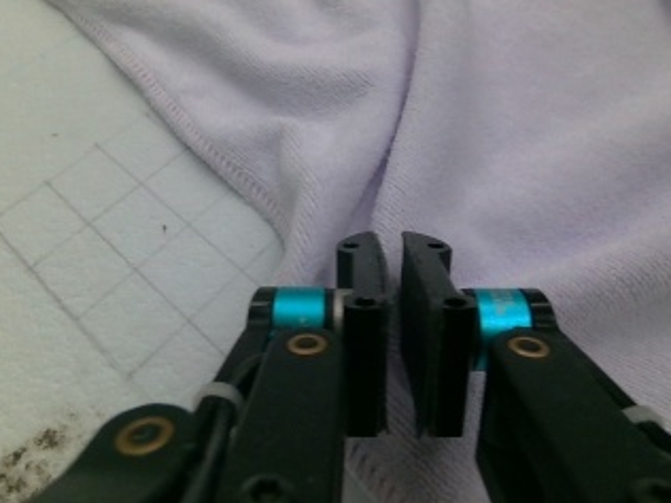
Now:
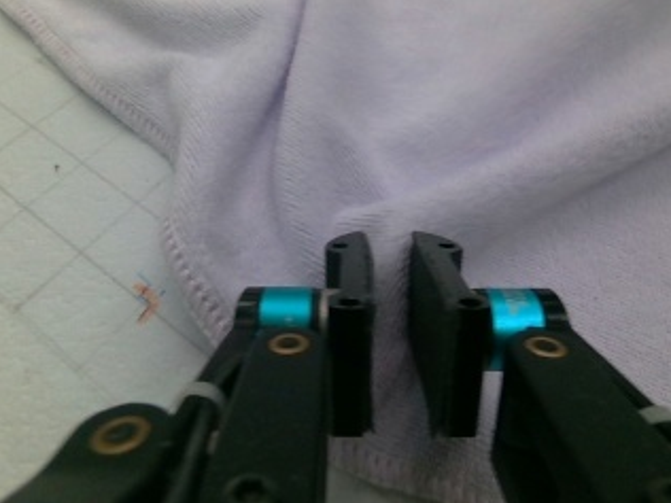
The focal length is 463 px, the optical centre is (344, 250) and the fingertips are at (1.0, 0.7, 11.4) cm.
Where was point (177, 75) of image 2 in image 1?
[287, 143]
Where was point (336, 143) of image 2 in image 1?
[437, 213]
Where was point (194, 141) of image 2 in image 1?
[306, 215]
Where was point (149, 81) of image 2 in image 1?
[258, 146]
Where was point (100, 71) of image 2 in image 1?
[209, 131]
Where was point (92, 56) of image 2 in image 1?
[200, 114]
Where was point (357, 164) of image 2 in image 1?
[458, 237]
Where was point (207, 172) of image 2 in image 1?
[318, 250]
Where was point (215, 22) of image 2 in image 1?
[322, 86]
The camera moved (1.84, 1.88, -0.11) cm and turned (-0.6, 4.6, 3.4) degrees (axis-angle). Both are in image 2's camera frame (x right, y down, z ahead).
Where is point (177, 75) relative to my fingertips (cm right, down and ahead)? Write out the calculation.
Same point in image 1: (287, 143)
Lens distortion: small
With the camera's turn undone = (287, 143) rotated by (0.6, -4.6, -3.4) degrees = (242, 141)
Shift in y = 141 - 75 = 66 px
Pixels from centre = 141 - 250 = -109 px
Depth = (focal length × move down - pixels from centre × move ahead) / shift = (463 × 1.88 - (-109) × (-0.11)) / 66 = (870.44 - 11.99) / 66 = 858.45 / 66 = 13.0 cm
Right of the camera = (x - centre x) × depth / focal length = (177 - 344) × 13.0 / 463 = -4.7 cm
Down from the camera = (y - centre y) × depth / focal length = (75 - 250) × 13.0 / 463 = -4.9 cm
Offset = (right, down, depth) - fingertips = (-4.7, -4.9, 13.0) - (1.0, 0.7, 11.4) = (-5.7, -5.6, 1.6) cm
Between the fingers? no
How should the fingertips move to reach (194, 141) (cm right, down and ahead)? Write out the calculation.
Same point in image 1: (306, 215)
Lens distortion: small
With the camera's turn undone = (306, 215) rotated by (0.6, -4.6, -3.4) degrees = (266, 213)
Shift in x = 266 - 194 = 72 px
Pixels from centre = 266 - 344 = -78 px
Depth = (focal length × move right - pixels from centre × move ahead) / shift = (463 × 1.84 - (-78) × (-0.11)) / 72 = (851.92 - 8.58) / 72 = 843.34 / 72 = 11.7 cm
Right of the camera = (x - centre x) × depth / focal length = (194 - 344) × 11.7 / 463 = -3.8 cm
Down from the camera = (y - centre y) × depth / focal length = (141 - 250) × 11.7 / 463 = -2.8 cm
Offset = (right, down, depth) - fingertips = (-3.8, -2.8, 11.7) - (1.0, 0.7, 11.4) = (-4.8, -3.5, 0.3) cm
Between the fingers? no
